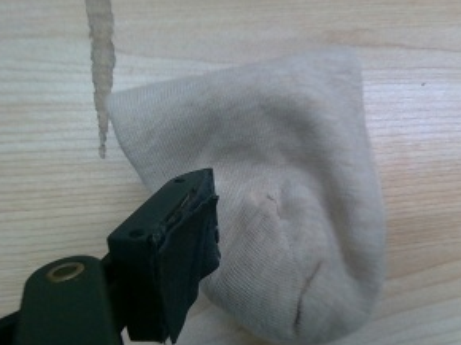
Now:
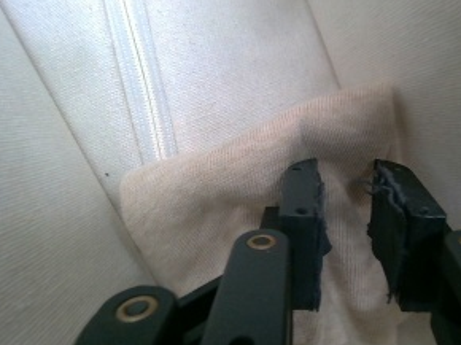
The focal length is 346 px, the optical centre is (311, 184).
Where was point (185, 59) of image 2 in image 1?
out of view
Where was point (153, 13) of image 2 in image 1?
out of view
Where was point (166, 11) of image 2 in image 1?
out of view
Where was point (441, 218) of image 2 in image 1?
on the gripper
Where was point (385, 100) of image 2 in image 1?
moved
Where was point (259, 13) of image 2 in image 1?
out of view
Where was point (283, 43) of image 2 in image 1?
out of view
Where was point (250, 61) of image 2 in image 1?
out of view
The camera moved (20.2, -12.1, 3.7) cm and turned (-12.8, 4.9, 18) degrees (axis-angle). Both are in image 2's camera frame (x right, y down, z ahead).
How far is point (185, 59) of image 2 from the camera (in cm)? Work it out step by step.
In image 1: out of view, so can't triangulate
Depth by eye ≈ 11.9 cm
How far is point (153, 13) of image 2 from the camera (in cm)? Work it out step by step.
In image 1: out of view, so can't triangulate
Depth by eye ≈ 11.5 cm
